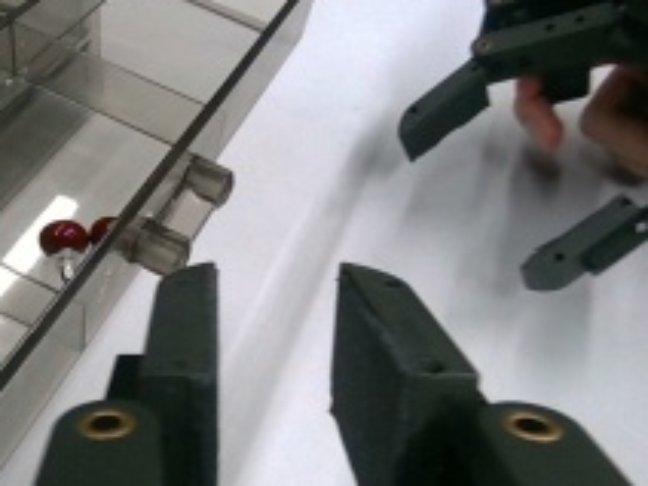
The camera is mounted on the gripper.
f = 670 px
What's the range from the camera to pixel 420,239?
(a) 112.6 centimetres
(b) 226.4 centimetres
(c) 56.0 centimetres
(d) 27.8 centimetres
Answer: (d) 27.8 centimetres
What's the range from the camera to pixel 99,380?
(a) 20.1 centimetres
(b) 42.7 centimetres
(c) 13.8 centimetres
(d) 29.3 centimetres
Answer: (a) 20.1 centimetres
What's the range from the camera to pixel 252,203?
(a) 13.9 centimetres
(b) 7.2 centimetres
(c) 27.1 centimetres
Answer: (c) 27.1 centimetres
What's the range from the camera to pixel 294,178?
(a) 51.3 centimetres
(b) 28.6 centimetres
Answer: (b) 28.6 centimetres
What's the range from the camera to pixel 527,301?
(a) 16.2 centimetres
(b) 44.9 centimetres
(c) 74.8 centimetres
(d) 26.9 centimetres
Answer: (d) 26.9 centimetres
What's the range from the camera to pixel 246,294?
(a) 11.0 centimetres
(b) 113.1 centimetres
(c) 23.9 centimetres
(d) 52.0 centimetres
Answer: (c) 23.9 centimetres
How distant is pixel 420,239 from pixel 490,389?
(a) 6.9 centimetres
(b) 3.5 centimetres
Answer: (a) 6.9 centimetres
Estimate depth: pixel 490,389.
(a) 40.7 centimetres
(b) 23.6 centimetres
Answer: (b) 23.6 centimetres
